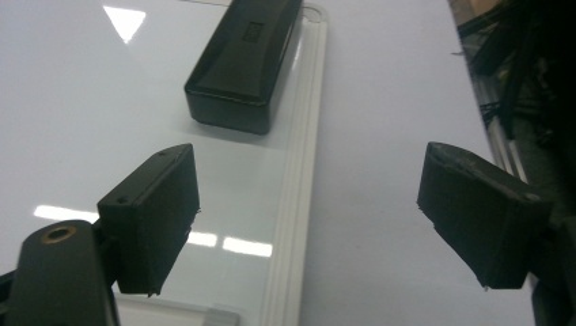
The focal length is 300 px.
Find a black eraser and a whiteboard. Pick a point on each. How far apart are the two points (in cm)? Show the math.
Black eraser: at (245, 61), depth ≈ 18.5 cm
Whiteboard: at (82, 136), depth ≈ 18.7 cm
Offset in the image plane ≈ 11.5 cm
Depth offset = 18.7 − 18.5 = 0.2 cm
Total distance = √(offset in the image plane² + depth offset²) = √(11.5² + 0.2²) = 11.5 cm
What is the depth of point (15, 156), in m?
0.176
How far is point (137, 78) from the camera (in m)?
0.217
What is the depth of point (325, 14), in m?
0.263
